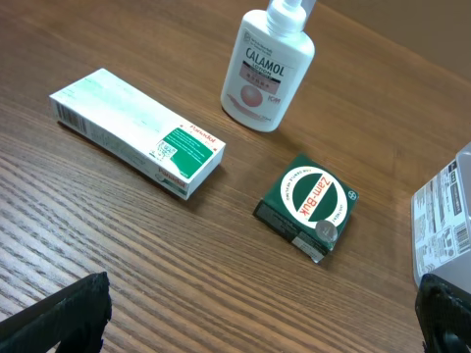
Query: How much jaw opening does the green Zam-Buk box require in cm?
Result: approximately 6.1 cm
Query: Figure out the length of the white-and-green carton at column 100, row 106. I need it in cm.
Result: approximately 12.2 cm
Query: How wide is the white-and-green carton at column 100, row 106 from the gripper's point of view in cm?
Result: approximately 5.2 cm
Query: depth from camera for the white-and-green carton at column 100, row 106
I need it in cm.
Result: approximately 23.2 cm
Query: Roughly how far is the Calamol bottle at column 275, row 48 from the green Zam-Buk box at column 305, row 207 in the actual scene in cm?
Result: approximately 12.2 cm
